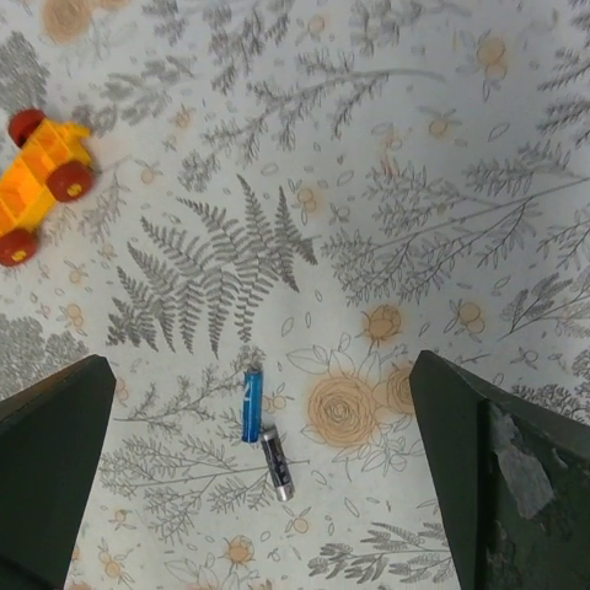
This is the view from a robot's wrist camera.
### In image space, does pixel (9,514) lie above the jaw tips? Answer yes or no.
no

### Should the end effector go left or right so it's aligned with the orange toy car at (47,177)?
left

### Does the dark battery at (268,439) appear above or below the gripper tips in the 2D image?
below

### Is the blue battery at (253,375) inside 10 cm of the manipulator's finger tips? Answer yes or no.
no

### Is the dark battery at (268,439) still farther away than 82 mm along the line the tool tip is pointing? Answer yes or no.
no

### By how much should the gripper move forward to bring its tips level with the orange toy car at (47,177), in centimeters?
approximately 18.8 cm

